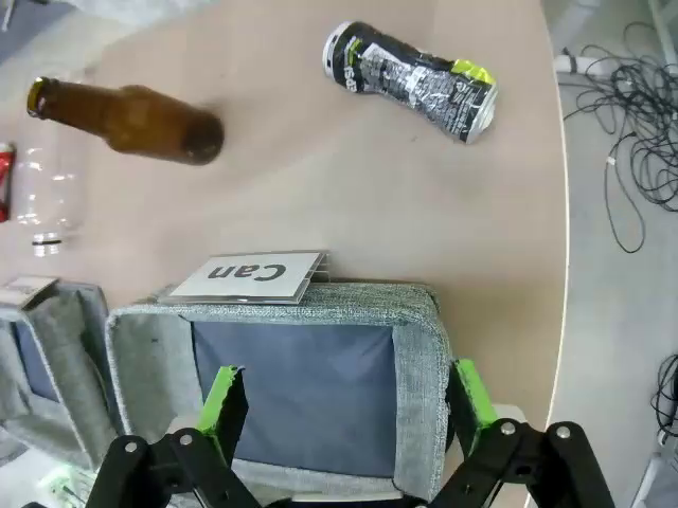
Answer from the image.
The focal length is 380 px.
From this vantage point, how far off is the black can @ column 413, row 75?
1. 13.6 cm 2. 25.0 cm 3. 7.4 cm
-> 2
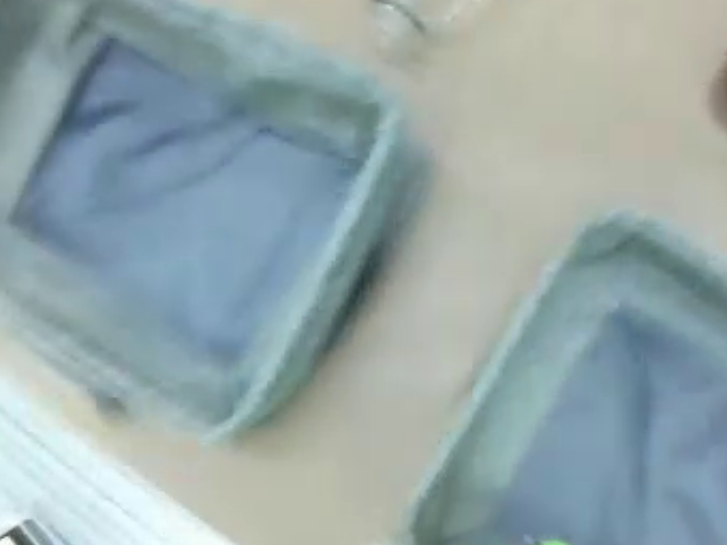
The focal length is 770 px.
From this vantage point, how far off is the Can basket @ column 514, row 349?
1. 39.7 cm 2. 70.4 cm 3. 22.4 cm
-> 1
